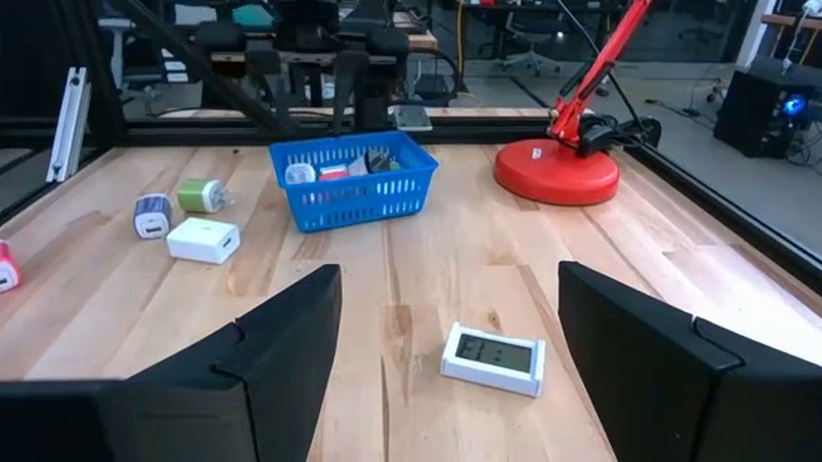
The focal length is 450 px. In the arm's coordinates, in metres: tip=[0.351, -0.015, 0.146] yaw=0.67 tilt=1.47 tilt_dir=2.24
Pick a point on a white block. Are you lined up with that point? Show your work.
White block: at (204, 241)
Going straight down, the gripper lands: below the image
Gap right in the image ≈ -0.190 m
Gap up in the image ≈ 0.237 m
Image right, in the arm's axes = (cos(yaw), sin(yaw)) = (cos(0.67), sin(0.67)) = (0.784, 0.621)
Image up, in the arm's axes = (-sin(yaw), cos(yaw)) = (-0.621, 0.784)
Move = gap right · image right + gap up · image up = -0.190 · (0.784, 0.621) + 0.237 · (-0.621, 0.784) = (-0.296, 0.068) m
Target = tip + move = (0.351, -0.015) + (-0.296, 0.068) = (0.055, 0.053) m
Length of the move = √((-0.296)² + 0.068²) = 0.304 m
Lined up (within 0.02 m)? 0.304 ≥ 0.02, so no
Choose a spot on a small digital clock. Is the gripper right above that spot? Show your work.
Small digital clock: at (496, 360)
Going straight down, the gripper lands: below the image
Gap right in the image ≈ 0.039 m
Gap up in the image ≈ 0.120 m
Image right, in the arm's axes = (cos(yaw), sin(yaw)) = (cos(0.67), sin(0.67)) = (0.784, 0.621)
Image up, in the arm's axes = (-sin(yaw), cos(yaw)) = (-0.621, 0.784)
Move = gap right · image right + gap up · image up = 0.039 · (0.784, 0.621) + 0.120 · (-0.621, 0.784) = (-0.044, 0.118) m
Target = tip + move = (0.351, -0.015) + (-0.044, 0.118) = (0.307, 0.103) m
Length of the move = √((-0.044)² + 0.118²) = 0.126 m
Lined up (within 0.02 m)? 0.126 ≥ 0.02, so no
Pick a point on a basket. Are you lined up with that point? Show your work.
Basket: at (374, 195)
Going straight down, the gripper lands: below the image
Gap right in the image ≈ -0.051 m
Gap up in the image ≈ 0.302 m
Image right, in the arm's axes = (cos(yaw), sin(yaw)) = (cos(0.67), sin(0.67)) = (0.784, 0.621)
Image up, in the arm's axes = (-sin(yaw), cos(yaw)) = (-0.621, 0.784)
Move = gap right · image right + gap up · image up = -0.051 · (0.784, 0.621) + 0.302 · (-0.621, 0.784) = (-0.228, 0.205) m
Target = tip + move = (0.351, -0.015) + (-0.228, 0.205) = (0.123, 0.190) m
Length of the move = √((-0.228)² + 0.205²) = 0.307 m
Lined up (within 0.02 m)? 0.307 ≥ 0.02, so no
